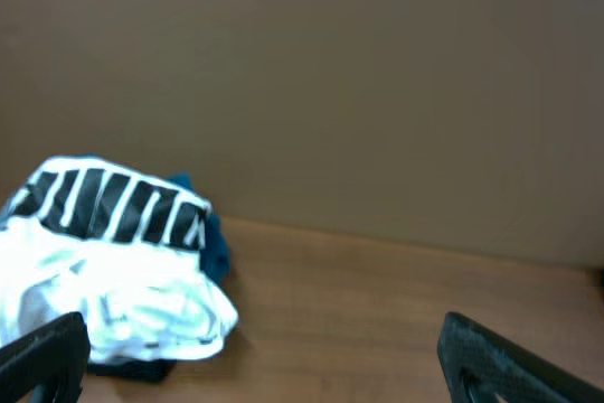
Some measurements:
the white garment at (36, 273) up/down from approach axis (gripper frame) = 11.5 centimeters down
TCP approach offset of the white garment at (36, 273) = 17.5 centimeters
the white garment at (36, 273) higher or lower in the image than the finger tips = higher
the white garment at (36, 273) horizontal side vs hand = left
